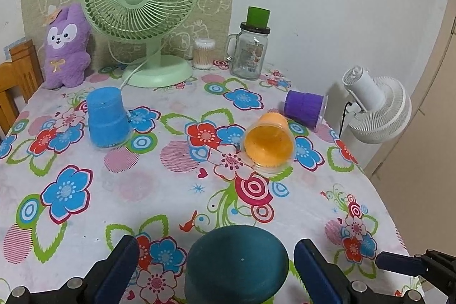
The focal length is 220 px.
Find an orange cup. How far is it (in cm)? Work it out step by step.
Location: (269, 146)
Edge pixels: (253, 124), (290, 162)
Size in pixels = sqrt((290 - 253)^2 + (162 - 124)^2) = 53 px
Real size ≈ 7.5 cm
Distance from the camera = focal length * real size / size in pixels = 220 * 7.5 / 53 = 31.1 cm
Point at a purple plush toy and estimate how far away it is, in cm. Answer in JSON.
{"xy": [67, 48], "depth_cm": 36.8}
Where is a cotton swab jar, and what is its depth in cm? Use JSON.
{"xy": [203, 53], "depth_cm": 49.9}
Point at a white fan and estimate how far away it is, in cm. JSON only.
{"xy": [377, 107], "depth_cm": 58.0}
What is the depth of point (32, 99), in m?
0.40
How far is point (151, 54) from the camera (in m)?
0.44
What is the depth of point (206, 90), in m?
0.45
